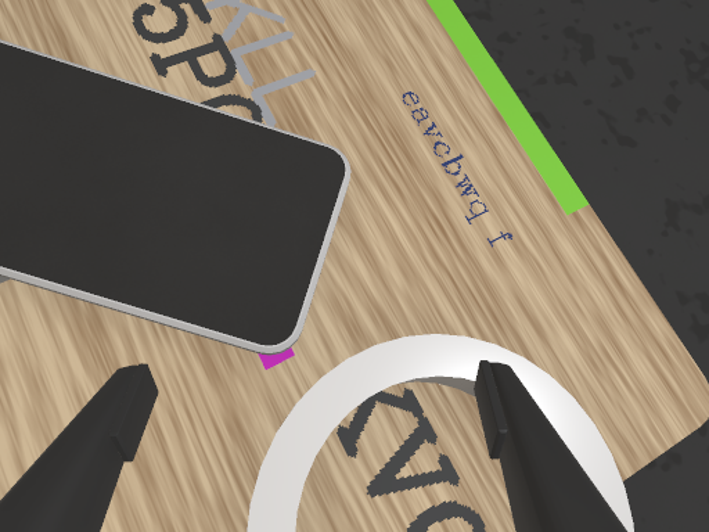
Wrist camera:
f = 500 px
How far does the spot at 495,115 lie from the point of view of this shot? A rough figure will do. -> approx. 189 millimetres
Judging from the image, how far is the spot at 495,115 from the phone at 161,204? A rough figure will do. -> approx. 124 millimetres
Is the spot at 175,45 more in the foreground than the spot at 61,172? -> no
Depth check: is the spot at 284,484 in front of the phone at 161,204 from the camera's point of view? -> yes
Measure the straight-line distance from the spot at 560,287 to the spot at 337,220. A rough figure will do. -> approx. 80 millimetres
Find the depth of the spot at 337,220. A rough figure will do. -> approx. 168 millimetres
